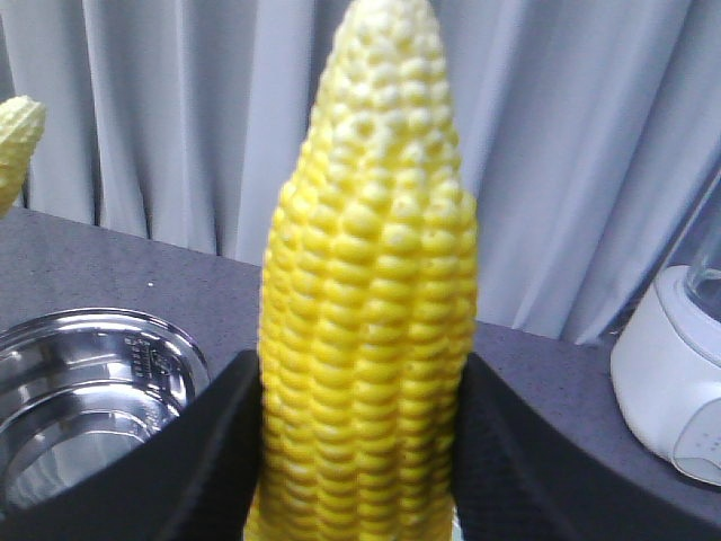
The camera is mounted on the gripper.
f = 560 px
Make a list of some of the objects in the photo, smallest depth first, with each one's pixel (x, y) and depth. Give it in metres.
stainless steel bowl: [81, 389], 0.560 m
white blender base: [666, 363], 0.609 m

